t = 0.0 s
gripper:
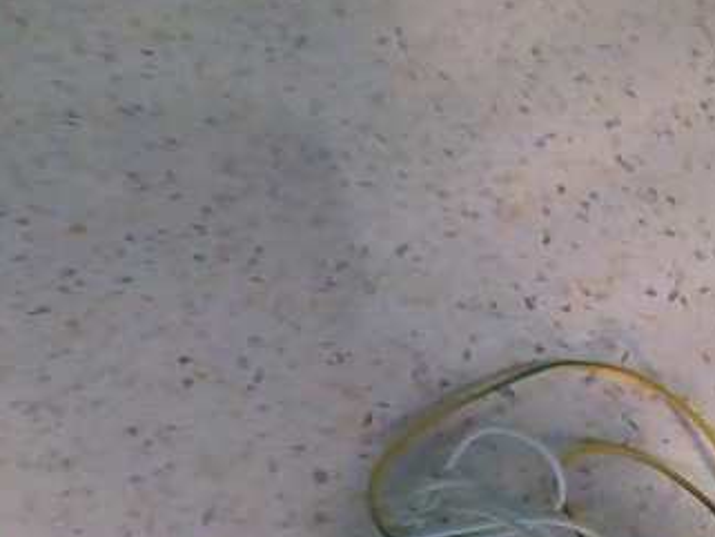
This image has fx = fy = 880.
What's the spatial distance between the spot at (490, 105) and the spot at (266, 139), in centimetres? It comes to 5.7 centimetres.
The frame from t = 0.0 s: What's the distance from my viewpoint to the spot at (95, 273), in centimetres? Around 22.0 centimetres.
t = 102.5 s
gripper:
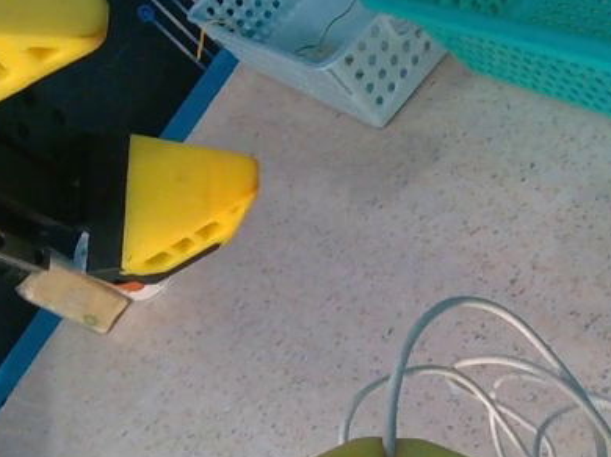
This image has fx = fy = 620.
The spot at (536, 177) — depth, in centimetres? Its depth is about 37.8 centimetres.
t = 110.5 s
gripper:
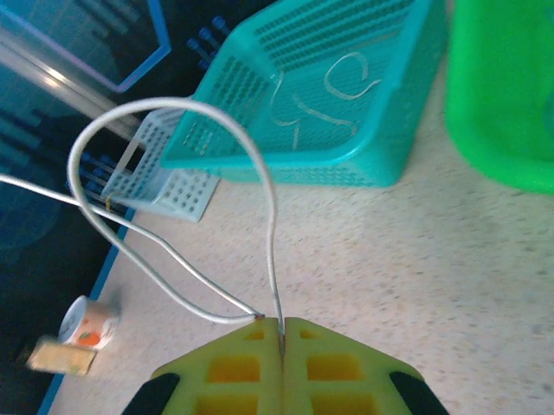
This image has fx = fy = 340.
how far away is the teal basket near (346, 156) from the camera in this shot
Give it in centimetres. 22.9 centimetres.
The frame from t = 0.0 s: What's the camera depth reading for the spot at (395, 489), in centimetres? The camera is 21.5 centimetres from the spot at (395, 489).
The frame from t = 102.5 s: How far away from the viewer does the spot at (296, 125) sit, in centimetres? Looks like 58.3 centimetres.
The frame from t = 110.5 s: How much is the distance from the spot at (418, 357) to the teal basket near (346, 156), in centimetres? Best guess: 15.2 centimetres.
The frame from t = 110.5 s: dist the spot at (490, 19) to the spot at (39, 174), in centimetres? It's about 79.6 centimetres.
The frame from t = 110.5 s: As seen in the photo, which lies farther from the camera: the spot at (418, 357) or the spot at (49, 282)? The spot at (49, 282) is further away.
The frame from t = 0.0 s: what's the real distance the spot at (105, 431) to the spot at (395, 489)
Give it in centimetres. ~7.2 centimetres
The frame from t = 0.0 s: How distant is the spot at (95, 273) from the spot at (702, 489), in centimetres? Straight line: 16.0 centimetres.
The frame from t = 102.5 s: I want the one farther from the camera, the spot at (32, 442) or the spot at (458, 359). The spot at (32, 442) is the farther one.
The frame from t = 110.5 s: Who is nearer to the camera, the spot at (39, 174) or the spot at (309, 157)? the spot at (309, 157)
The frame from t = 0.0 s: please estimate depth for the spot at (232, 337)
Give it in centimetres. The spot at (232, 337) sits about 21.8 centimetres away.
